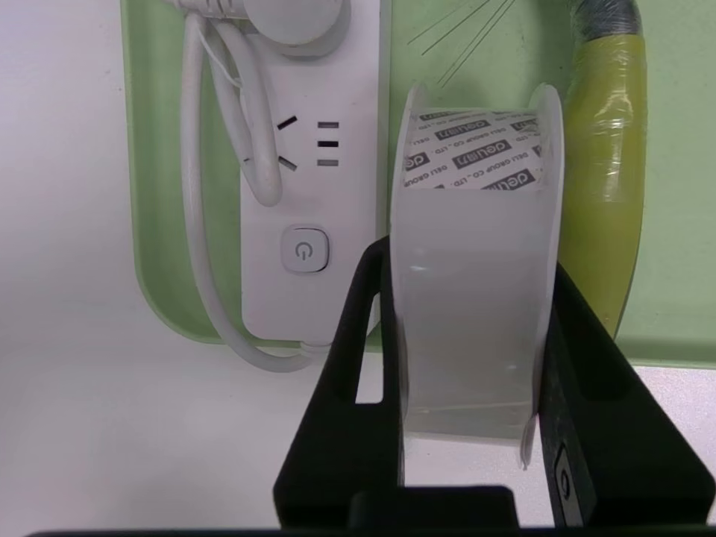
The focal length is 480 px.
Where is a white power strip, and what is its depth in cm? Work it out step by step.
Pixel: (312, 232)
Opposite edges: (311, 342), (316, 58)
Size in the image = √((316 − 311)² + (342 − 58)²) = 284 px
True size ≈ 9.6 cm
Distance = focal length × true size ÷ size in the image = 480 × 9.6 ÷ 284 = 16.2 cm
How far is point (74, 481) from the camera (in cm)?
23.1
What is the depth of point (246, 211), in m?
0.164
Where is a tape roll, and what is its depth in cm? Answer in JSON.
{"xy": [478, 174], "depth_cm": 13.0}
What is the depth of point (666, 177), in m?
0.182
